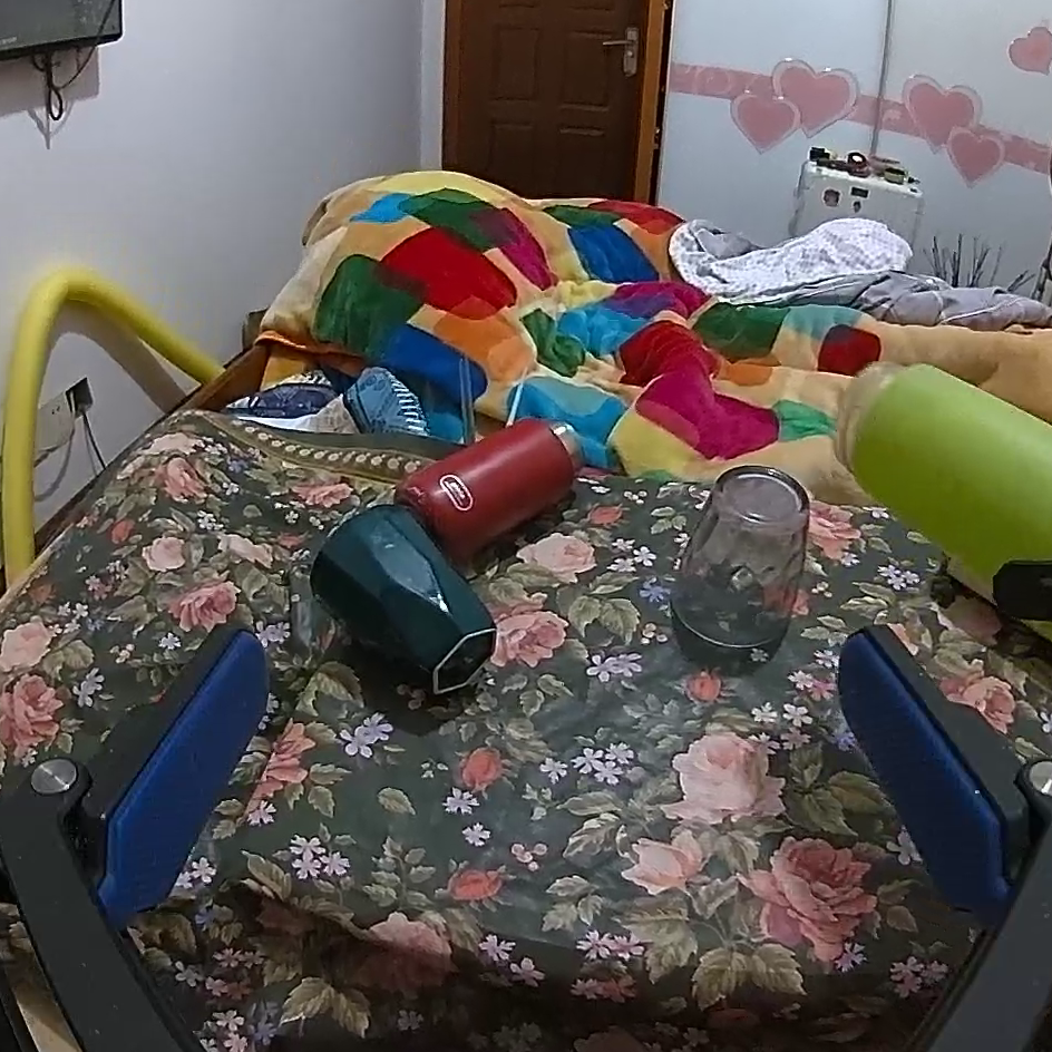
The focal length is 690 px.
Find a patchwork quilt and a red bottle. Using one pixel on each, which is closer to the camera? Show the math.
Patchwork quilt: pixel (552, 300), depth ≈ 97.7 cm
Red bottle: pixel (490, 484), depth ≈ 41.7 cm
Compare the depths: 41.7 < 97.7
Closer to the camera: red bottle
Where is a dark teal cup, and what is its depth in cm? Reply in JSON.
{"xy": [401, 601], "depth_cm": 32.4}
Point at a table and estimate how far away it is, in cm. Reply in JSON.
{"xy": [552, 835], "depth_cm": 27.7}
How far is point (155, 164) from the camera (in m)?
1.280
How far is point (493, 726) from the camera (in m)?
0.329
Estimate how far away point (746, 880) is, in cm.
25.4
